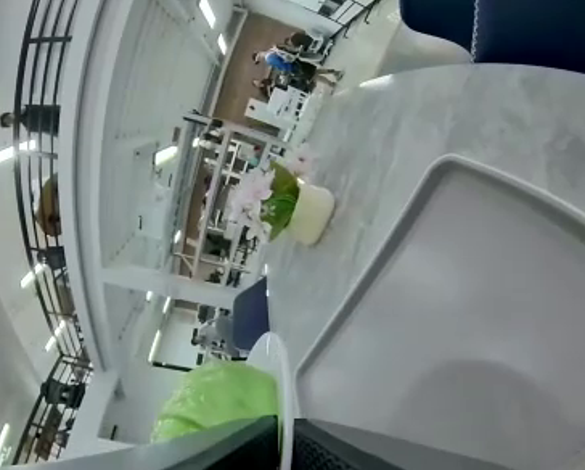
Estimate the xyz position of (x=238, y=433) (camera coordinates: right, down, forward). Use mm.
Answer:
(-19, 69, 65)

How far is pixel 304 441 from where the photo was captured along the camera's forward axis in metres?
0.07

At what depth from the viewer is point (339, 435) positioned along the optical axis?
0.07 metres

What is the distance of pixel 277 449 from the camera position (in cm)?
7.3

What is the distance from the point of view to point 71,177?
2.50 metres

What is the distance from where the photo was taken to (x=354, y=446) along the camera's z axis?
2.29 inches

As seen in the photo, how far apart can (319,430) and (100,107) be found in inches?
143.23

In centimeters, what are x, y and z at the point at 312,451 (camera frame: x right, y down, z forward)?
(0.8, 7.5, 6.3)

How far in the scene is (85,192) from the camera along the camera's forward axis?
2.69 meters

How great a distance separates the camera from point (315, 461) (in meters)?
0.06

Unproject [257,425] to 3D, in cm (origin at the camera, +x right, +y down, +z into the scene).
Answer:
(-1.3, 7.1, 7.1)

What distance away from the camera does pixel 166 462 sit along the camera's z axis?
0.146 feet

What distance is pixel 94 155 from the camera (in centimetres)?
256.8
